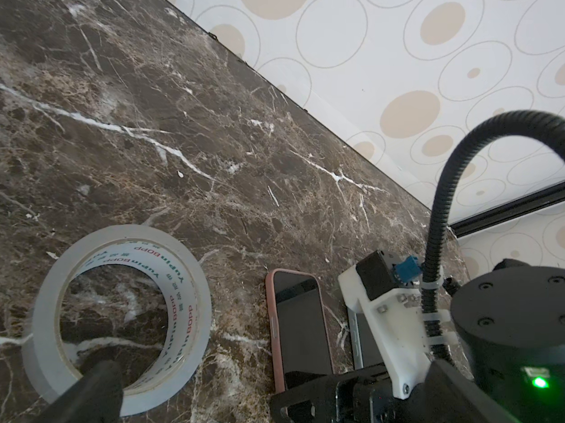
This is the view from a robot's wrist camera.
Prompt: How far does the hand have to reach forward to get level with the tape roll?
(A) 27.6 centimetres (B) 10.1 centimetres (C) 16.7 centimetres
Response: B

Prompt: Give the lateral move that would center the gripper on the tape roll.
(A) 8.4 centimetres to the left (B) 8.4 centimetres to the right
Response: A

Prompt: What's the remaining forward stroke to the pink phone case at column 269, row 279?
(A) 25.6 centimetres (B) 17.9 centimetres
Response: B

